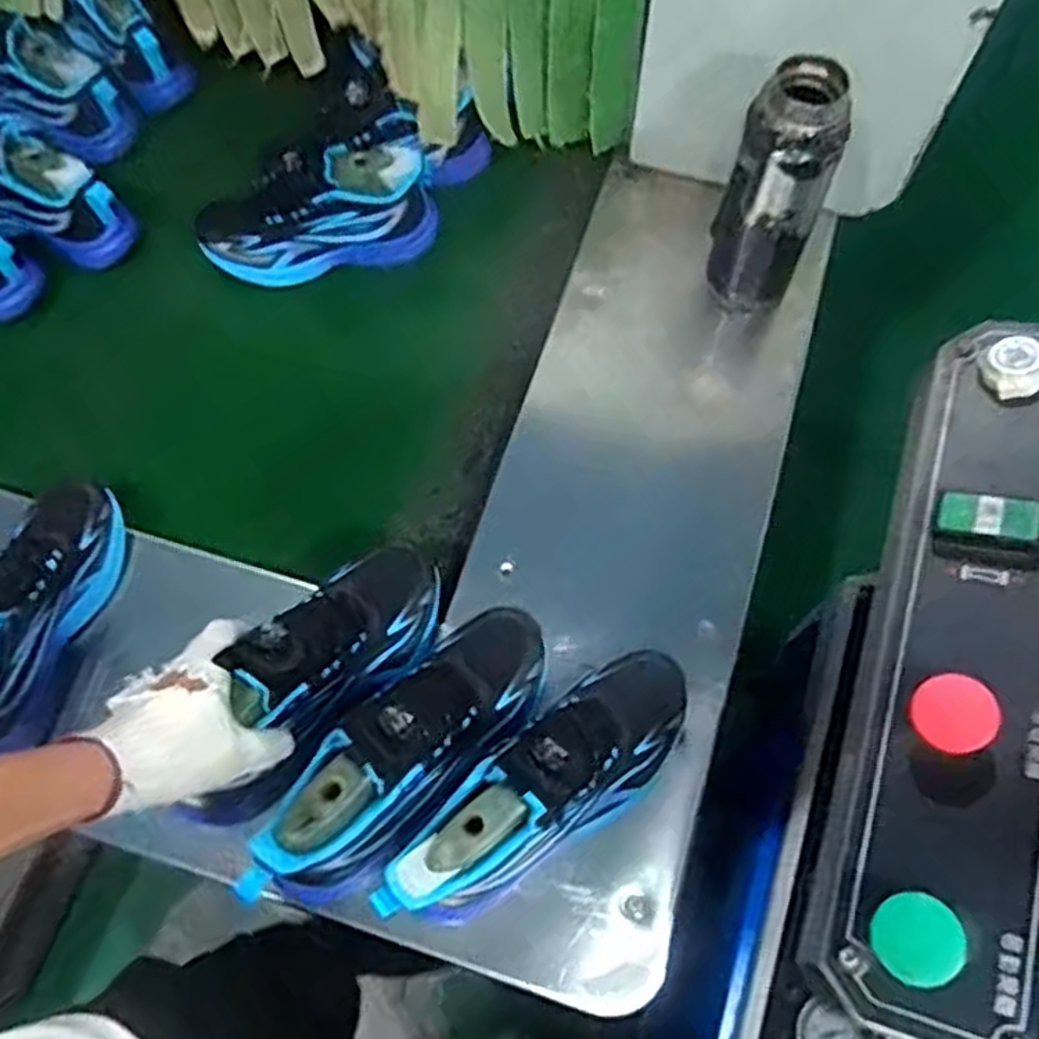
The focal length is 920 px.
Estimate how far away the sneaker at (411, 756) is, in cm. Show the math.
Edges: (247, 890), (526, 611)
Real size across the view ~ 28.1 cm
Size in the image = sqrt((526 - 247)**2 + (890 - 611)**2) = 395 px
Distance from the camera = focal length * real size / size in the image = 920 * 28.1 / 395 = 65.4 cm
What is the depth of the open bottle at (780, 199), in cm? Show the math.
Edges: (821, 56), (735, 311)
Real size across the view ~ 23.5 cm
Size in the image = sqrt((821 - 735)**2 + (311 - 56)**2) = 269 px
Distance from the camera = focal length * real size / size in the image = 920 * 23.5 / 269 = 80.4 cm
